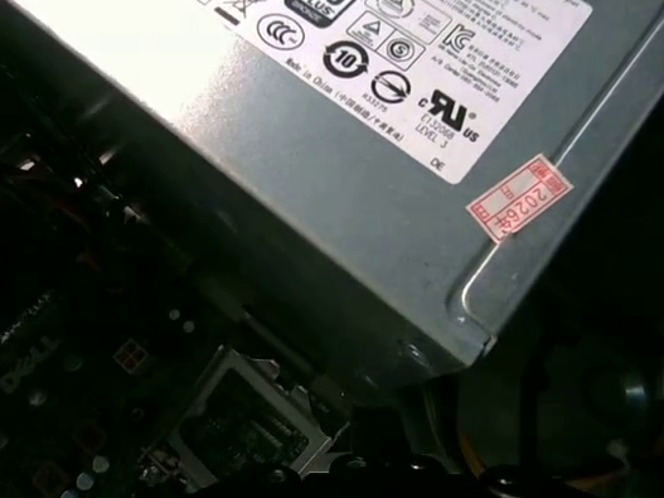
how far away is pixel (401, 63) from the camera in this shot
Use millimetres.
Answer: 76 mm
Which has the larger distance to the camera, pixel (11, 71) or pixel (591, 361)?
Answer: pixel (591, 361)
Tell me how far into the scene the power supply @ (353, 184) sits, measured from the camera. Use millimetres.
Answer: 69 mm
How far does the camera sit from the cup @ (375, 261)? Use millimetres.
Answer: no cup visible
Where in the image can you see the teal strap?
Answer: no teal strap in this image
